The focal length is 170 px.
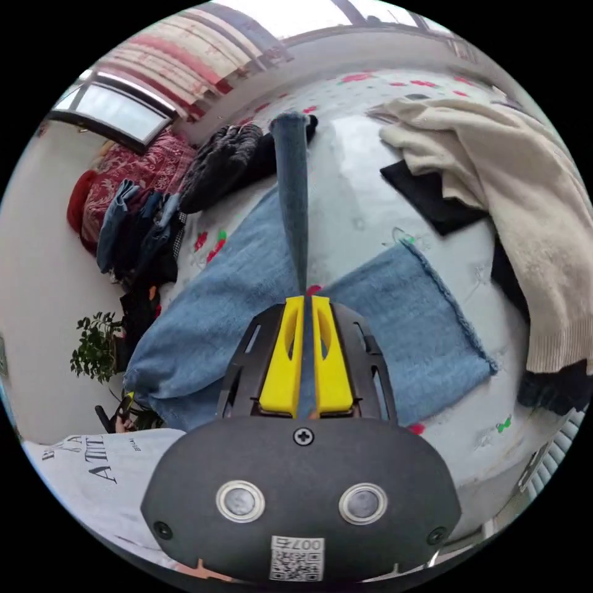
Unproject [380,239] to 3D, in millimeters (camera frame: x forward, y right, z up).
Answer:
(256, 138, 103)

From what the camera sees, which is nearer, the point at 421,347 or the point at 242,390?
the point at 242,390

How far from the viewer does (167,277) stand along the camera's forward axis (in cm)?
56.0

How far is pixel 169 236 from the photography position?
53.6 cm

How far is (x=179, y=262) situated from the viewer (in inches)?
23.03

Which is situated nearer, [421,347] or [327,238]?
[421,347]

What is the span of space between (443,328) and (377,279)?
0.119m

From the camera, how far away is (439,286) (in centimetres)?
19.5

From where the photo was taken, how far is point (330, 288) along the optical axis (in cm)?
27.1

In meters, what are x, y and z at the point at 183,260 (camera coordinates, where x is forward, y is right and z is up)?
(0.567, -0.430, 0.160)

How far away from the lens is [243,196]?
46.2cm

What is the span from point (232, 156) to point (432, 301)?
22.11 inches

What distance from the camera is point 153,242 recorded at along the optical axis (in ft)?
1.639

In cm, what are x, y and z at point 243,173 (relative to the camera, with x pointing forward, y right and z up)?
(40.6, -15.5, 37.0)

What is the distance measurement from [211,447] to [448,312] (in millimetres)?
280

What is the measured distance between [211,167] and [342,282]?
475 mm

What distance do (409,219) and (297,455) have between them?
0.330m

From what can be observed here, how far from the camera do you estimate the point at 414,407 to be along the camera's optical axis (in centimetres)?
17.6

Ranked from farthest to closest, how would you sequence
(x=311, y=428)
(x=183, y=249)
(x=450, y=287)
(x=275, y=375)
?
1. (x=183, y=249)
2. (x=450, y=287)
3. (x=275, y=375)
4. (x=311, y=428)

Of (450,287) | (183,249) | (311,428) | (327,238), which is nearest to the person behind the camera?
(311,428)

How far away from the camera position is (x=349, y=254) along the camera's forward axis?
27.7 cm

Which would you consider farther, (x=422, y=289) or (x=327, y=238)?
(x=327, y=238)
